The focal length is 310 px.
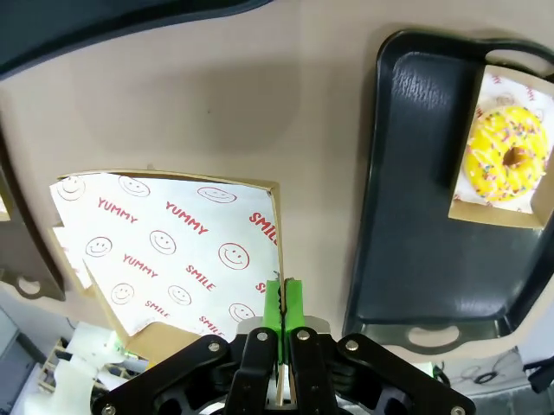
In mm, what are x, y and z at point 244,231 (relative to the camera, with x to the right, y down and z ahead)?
(-15, 7, 140)

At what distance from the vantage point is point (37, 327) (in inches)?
109.25

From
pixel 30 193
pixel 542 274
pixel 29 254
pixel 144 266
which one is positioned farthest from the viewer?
pixel 29 254

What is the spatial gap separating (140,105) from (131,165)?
0.073 metres

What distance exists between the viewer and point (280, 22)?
0.740 feet

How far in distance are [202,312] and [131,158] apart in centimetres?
22.0

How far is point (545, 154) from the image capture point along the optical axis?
206 millimetres

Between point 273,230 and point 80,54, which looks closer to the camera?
point 273,230

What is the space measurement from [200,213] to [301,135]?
0.168 meters

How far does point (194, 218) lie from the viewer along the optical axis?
0.466 feet

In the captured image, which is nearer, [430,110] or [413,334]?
[430,110]

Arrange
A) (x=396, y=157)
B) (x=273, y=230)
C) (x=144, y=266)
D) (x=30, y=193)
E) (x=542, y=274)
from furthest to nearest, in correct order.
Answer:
1. (x=30, y=193)
2. (x=542, y=274)
3. (x=396, y=157)
4. (x=144, y=266)
5. (x=273, y=230)

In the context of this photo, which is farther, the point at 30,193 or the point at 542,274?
the point at 30,193

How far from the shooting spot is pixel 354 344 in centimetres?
9.6

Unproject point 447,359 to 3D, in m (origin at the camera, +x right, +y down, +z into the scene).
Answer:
(0.303, 0.259, 0.460)

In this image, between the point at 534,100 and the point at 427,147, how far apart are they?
0.120 meters

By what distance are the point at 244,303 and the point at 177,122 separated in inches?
8.00

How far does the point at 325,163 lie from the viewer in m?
0.294

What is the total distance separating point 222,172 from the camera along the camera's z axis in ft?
1.027

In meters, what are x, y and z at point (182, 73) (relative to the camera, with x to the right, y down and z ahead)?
(-0.088, -0.131, 0.259)

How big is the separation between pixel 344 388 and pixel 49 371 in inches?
162.29

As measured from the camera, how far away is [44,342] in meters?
3.010

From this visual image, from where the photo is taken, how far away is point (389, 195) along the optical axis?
0.297 meters
